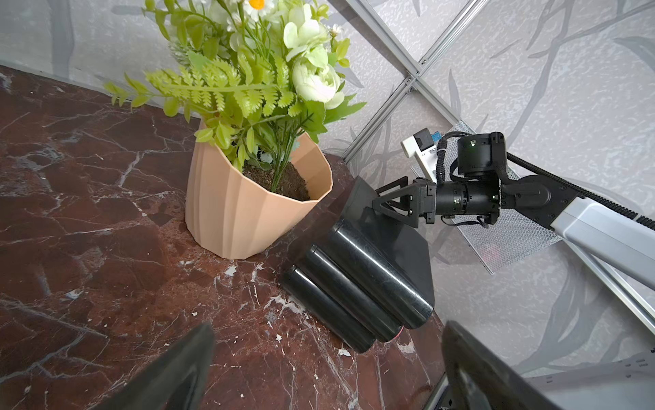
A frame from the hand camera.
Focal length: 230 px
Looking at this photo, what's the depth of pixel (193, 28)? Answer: 7.6 inches.
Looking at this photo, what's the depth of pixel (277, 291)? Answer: 15.8 inches.
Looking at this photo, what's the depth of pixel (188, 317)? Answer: 11.8 inches.
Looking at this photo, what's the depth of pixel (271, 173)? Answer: 13.8 inches.
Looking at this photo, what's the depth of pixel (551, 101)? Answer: 22.9 inches.
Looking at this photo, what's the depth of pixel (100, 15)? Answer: 14.9 inches.
